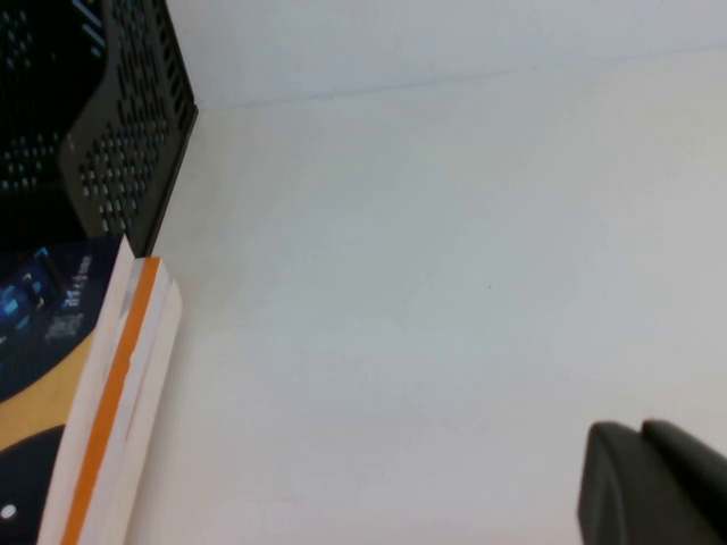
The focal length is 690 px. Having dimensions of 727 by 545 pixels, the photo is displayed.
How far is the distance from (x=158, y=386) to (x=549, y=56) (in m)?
0.42

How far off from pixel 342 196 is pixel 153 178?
0.415 ft

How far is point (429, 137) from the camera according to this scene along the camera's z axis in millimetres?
510

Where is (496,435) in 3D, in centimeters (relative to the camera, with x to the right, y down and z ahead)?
(6.0, 6.6, 30.8)

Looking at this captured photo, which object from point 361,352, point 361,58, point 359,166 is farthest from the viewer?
point 361,58

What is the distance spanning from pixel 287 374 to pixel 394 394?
0.06 metres

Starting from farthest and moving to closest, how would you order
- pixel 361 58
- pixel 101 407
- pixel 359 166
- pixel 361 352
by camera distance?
pixel 361 58
pixel 359 166
pixel 361 352
pixel 101 407

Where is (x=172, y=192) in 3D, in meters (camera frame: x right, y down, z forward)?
(-0.134, -0.068, 0.492)

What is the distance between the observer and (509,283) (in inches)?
15.01

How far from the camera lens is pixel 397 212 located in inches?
17.43

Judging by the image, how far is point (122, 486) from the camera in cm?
27.8

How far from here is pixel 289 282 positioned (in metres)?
0.40

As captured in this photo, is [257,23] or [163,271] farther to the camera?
[257,23]

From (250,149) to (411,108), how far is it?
0.13 metres

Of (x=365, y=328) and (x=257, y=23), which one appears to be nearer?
(x=365, y=328)

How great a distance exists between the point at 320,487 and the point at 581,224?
227 millimetres

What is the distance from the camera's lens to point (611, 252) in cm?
39.2

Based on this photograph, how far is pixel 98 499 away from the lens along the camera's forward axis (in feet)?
0.84

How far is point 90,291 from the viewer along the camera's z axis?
317 mm

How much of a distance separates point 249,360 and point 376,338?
6.7 cm

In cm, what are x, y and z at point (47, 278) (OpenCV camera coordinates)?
(-14.8, -0.4, 32.8)

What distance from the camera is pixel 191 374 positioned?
35.4cm

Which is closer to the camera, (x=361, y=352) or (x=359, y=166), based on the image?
(x=361, y=352)
